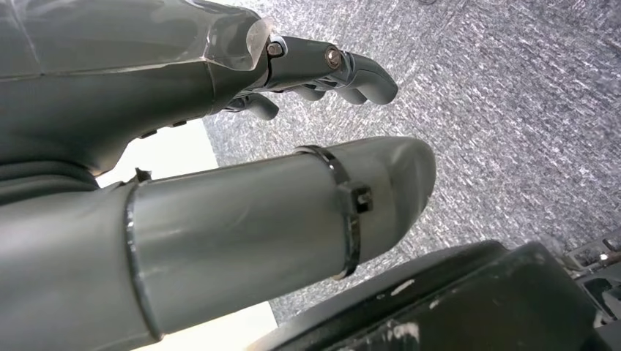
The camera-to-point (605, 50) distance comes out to 276 mm.
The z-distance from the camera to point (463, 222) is 381 mm.
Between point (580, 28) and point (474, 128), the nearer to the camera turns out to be point (580, 28).
